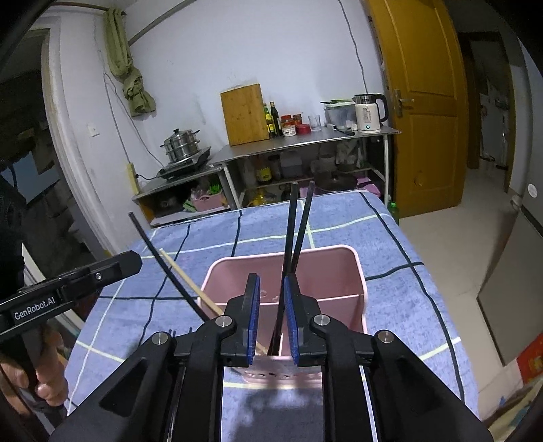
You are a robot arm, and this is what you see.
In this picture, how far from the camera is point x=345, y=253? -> Point x=345, y=253 sits about 18 centimetres away.
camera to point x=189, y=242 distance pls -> Close to 48 centimetres.
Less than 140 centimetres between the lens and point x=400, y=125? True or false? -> True.
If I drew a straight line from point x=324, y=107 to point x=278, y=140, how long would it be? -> approx 44 centimetres
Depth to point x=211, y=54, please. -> Roughly 101 centimetres.
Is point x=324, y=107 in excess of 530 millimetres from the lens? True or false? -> True.
